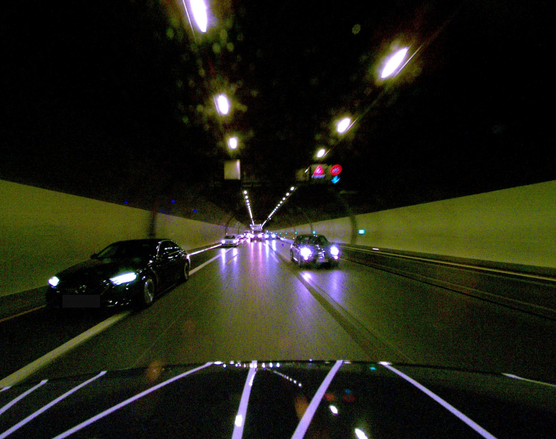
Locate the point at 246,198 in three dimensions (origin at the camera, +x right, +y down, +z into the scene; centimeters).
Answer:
(-568, -357, 4306)

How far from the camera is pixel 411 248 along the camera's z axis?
673 inches

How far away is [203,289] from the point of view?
24.0ft

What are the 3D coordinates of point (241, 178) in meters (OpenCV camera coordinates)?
(-3.10, -3.29, 20.34)

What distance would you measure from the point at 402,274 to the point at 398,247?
1096 centimetres

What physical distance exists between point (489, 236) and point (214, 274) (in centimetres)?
1202

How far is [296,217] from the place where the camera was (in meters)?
57.9

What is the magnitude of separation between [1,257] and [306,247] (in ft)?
35.9

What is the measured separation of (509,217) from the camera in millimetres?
10992

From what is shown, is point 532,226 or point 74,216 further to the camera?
point 532,226

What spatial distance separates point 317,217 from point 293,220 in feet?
80.9

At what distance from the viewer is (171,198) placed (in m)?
17.2

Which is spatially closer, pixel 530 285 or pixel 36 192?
pixel 36 192

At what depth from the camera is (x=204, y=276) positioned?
9.49 metres

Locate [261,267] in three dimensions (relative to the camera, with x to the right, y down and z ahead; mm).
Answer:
(-855, 2281, 11910)

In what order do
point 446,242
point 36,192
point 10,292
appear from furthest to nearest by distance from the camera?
1. point 446,242
2. point 36,192
3. point 10,292

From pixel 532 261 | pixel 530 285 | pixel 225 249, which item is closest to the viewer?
pixel 530 285

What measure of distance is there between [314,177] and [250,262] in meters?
8.94

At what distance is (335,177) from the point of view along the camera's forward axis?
19.7 metres

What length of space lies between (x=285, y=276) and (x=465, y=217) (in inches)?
389

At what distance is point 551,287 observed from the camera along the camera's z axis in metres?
7.19

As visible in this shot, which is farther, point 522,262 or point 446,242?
point 446,242

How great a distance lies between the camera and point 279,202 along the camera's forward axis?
5222 centimetres
